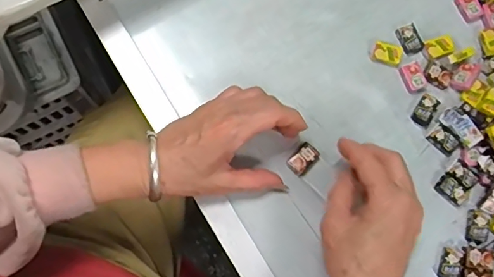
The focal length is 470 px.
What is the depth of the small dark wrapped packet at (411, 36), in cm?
43.9
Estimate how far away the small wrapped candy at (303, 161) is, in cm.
41.2
